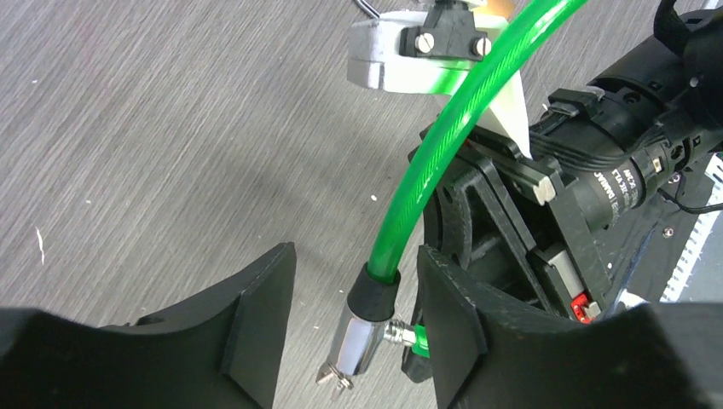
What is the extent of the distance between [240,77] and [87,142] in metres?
0.116

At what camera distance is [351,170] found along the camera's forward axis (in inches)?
11.84

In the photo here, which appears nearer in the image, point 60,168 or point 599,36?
point 60,168

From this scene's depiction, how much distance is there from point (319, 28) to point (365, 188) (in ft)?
0.439

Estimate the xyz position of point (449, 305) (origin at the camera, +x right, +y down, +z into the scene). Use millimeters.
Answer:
(23, 26, 97)

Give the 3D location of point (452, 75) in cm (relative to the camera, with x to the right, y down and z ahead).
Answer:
(3.1, -4.4, 12.3)

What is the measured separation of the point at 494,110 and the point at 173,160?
234mm

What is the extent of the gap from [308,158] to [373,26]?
0.183 meters

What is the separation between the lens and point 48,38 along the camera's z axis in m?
0.252

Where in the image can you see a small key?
[334, 375]

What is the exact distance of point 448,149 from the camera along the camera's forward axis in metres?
0.120

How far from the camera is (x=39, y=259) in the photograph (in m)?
0.252

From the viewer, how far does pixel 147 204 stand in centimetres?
26.7

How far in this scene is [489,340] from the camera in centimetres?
6.8

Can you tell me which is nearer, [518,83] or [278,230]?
[518,83]

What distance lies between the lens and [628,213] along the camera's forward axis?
359 mm

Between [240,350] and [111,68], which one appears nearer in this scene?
[240,350]

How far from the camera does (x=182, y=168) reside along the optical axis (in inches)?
10.72
